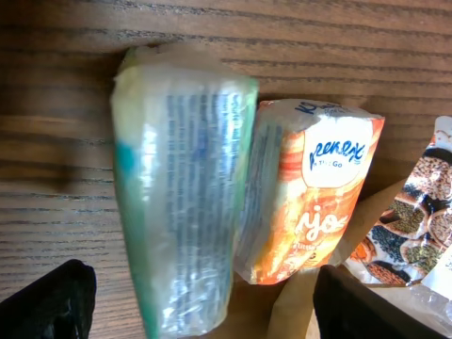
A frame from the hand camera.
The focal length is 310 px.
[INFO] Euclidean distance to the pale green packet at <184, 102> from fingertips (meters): 0.057
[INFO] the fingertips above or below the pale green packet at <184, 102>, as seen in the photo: below
